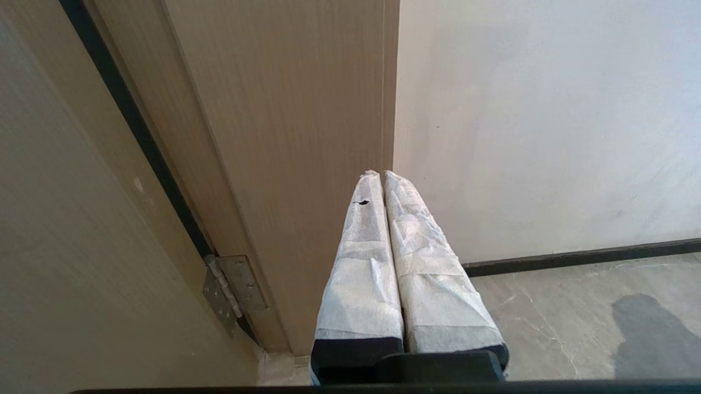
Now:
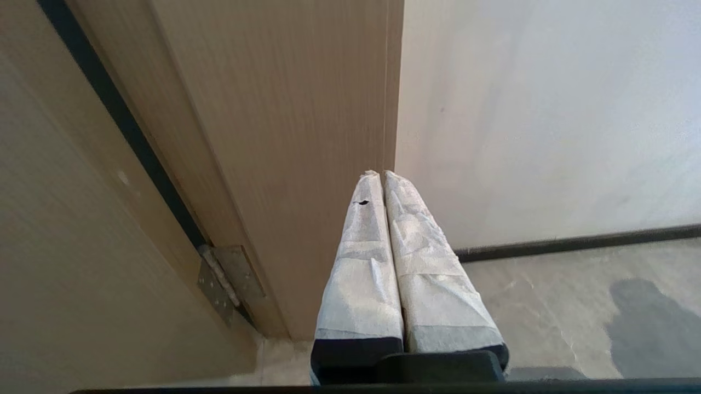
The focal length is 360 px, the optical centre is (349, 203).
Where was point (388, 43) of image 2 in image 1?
[384, 62]
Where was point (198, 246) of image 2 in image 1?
[204, 256]
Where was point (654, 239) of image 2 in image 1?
[650, 253]
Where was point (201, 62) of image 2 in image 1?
[214, 79]
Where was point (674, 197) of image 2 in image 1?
[666, 211]
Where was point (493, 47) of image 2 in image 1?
[483, 68]
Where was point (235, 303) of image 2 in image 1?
[238, 314]
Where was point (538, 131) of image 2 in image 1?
[530, 146]
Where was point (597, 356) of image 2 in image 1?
[597, 370]
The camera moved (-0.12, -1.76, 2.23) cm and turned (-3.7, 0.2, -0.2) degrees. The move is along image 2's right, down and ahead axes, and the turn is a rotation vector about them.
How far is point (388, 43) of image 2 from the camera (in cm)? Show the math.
Same point in image 1: (384, 62)
Lens distortion: small
Without the rotation = (384, 62) rotated by (3.7, -0.2, 0.2) degrees = (384, 35)
Disparity in y = 35 - 43 = -8 px, too small to triangulate
Depth by eye ~ 30.7 cm
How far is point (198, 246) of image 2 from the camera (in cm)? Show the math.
Same point in image 1: (204, 256)
Lens distortion: small
Without the rotation = (204, 256) rotated by (3.7, -0.2, 0.2) degrees = (203, 232)
Disparity in y = 232 - 246 = -14 px
Pixels from centre = 232 - 203 = 29 px
Depth = (focal length * move down - pixels from centre * move ahead) / disparity = (360 * (-1.76) - 29 * 2.23) / (-14) = (-633.6 - 64.67) / (-14) = -698.27 / (-14) = 49.9 cm
